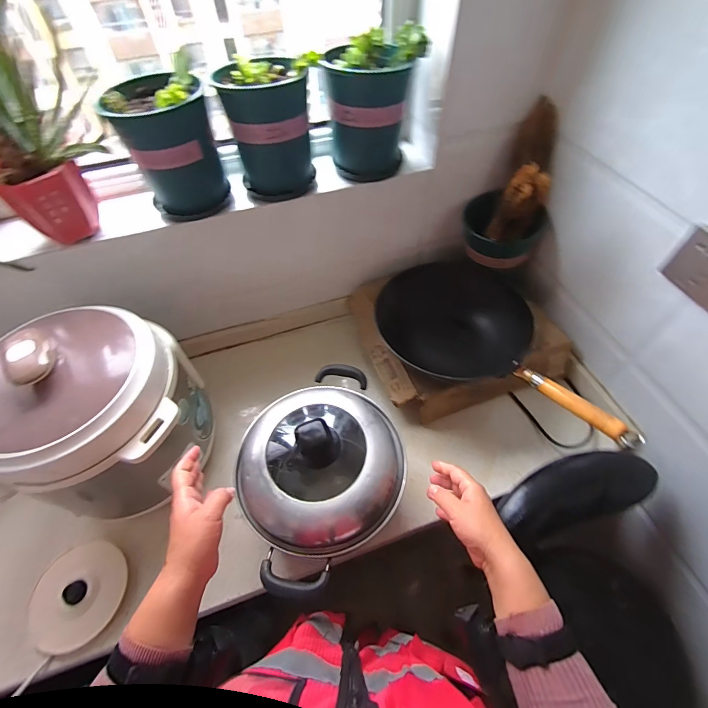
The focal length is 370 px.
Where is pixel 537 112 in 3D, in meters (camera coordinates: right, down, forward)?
(0.340, -0.447, 0.682)

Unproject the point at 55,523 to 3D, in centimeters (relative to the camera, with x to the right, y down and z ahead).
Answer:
(-55.1, 31.3, 67.9)

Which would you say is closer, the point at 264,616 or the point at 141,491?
the point at 141,491

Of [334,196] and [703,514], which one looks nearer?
[703,514]

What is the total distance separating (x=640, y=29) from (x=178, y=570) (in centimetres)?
88.5

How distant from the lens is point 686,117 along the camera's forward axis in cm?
48.6

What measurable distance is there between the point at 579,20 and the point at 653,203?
31.6cm

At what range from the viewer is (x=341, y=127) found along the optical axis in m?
0.66

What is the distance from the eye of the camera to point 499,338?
72.8cm

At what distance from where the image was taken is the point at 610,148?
588 mm

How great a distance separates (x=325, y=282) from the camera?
3.242 ft

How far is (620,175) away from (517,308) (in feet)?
0.89

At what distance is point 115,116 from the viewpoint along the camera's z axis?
0.53 m

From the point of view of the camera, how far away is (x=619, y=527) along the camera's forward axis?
76.3 centimetres

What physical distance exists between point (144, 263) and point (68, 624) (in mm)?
631

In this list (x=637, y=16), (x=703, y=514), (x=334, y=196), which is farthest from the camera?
(x=334, y=196)

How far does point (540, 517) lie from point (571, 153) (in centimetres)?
64.1

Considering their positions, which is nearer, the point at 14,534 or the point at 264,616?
the point at 14,534

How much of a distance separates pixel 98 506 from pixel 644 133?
1075mm

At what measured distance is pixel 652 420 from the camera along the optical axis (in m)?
0.68

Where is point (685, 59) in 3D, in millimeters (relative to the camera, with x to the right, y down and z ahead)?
(421, -374, 467)

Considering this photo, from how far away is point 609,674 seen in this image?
701 millimetres

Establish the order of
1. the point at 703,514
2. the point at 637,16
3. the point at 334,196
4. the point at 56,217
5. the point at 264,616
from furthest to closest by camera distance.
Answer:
1. the point at 264,616
2. the point at 334,196
3. the point at 703,514
4. the point at 56,217
5. the point at 637,16
